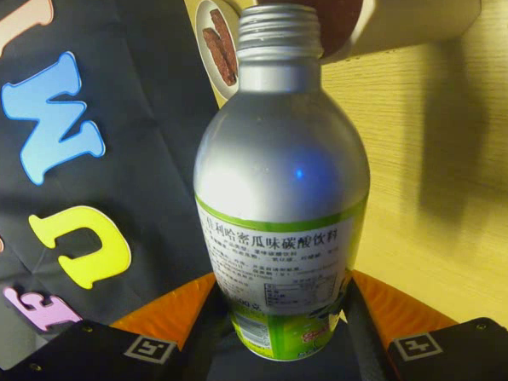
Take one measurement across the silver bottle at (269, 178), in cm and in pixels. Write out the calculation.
True span: about 5.7 cm
Endpoints: (195, 164), (365, 198)
Span in the image = sqrt((365 - 195)^2 + (198 - 164)^2) = 173 px
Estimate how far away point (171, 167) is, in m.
0.721
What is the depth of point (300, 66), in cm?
8.1
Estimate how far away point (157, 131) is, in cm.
69.0
